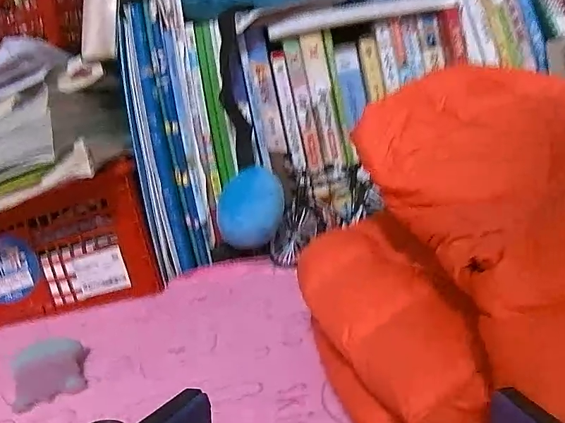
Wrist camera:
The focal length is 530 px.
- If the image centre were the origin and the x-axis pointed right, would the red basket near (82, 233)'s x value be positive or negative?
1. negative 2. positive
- 1
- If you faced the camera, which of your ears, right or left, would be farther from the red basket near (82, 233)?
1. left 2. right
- 1
